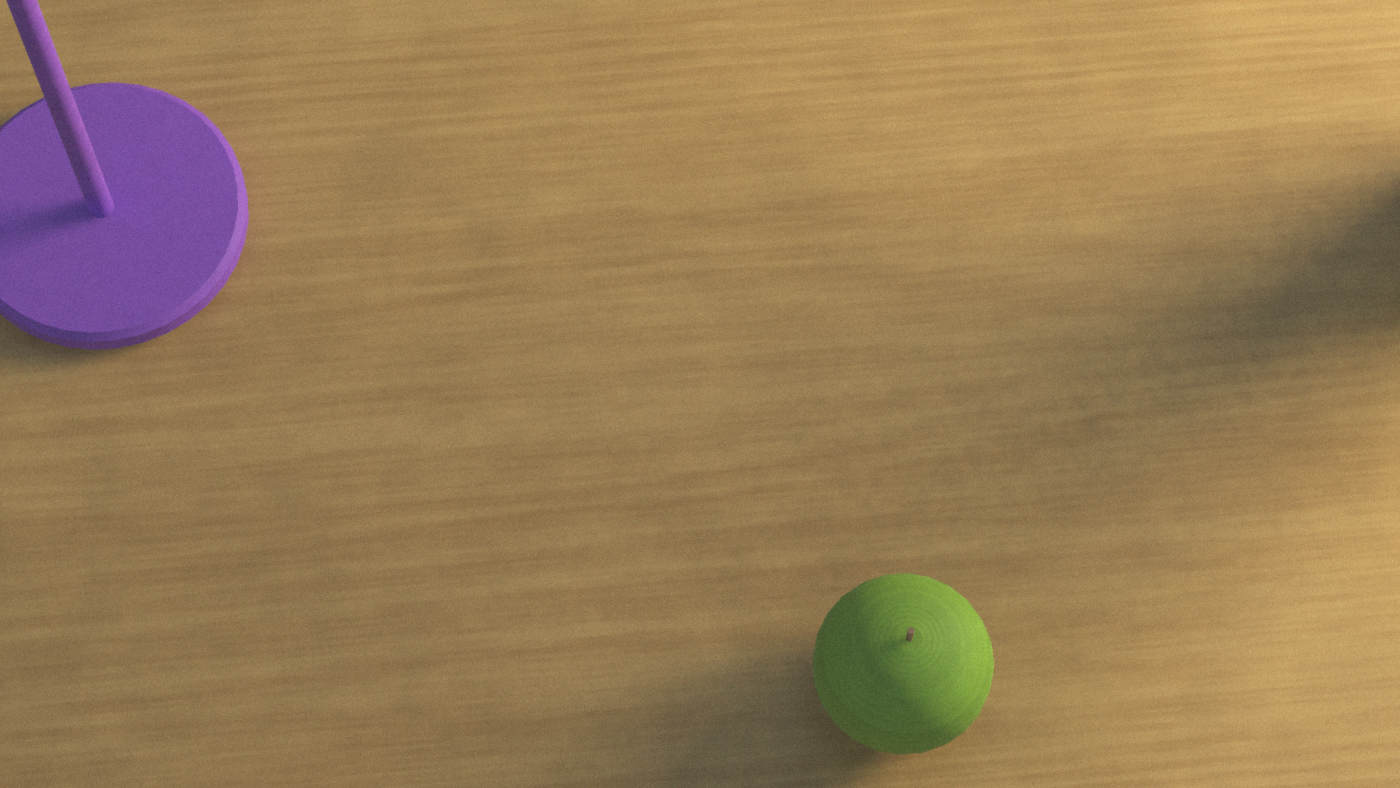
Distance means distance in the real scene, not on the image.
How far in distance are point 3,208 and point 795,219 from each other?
1.078 feet

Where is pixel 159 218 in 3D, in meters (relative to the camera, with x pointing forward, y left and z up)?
(1.288, 0.223, 0.073)

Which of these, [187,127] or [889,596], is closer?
[889,596]

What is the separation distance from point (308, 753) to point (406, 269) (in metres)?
0.210

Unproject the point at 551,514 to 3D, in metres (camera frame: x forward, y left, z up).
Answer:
(1.256, 0.060, -0.049)

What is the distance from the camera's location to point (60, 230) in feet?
4.216

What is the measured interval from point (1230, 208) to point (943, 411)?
15.4cm

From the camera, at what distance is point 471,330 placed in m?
1.286

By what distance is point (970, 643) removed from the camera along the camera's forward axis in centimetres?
117.8

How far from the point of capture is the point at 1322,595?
4.091 feet

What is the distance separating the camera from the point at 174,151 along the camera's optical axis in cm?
129.9

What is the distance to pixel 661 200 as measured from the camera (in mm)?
1309

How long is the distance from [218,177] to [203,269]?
0.042 metres

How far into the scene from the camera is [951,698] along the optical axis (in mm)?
1172

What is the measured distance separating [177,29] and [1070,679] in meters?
0.470

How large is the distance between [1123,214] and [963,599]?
0.207 meters

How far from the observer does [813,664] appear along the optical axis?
1.199 meters

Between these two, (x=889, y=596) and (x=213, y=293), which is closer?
(x=889, y=596)

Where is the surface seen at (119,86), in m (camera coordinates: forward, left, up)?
(1.310, 0.244, 0.129)

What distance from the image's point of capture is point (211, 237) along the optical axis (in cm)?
128.5
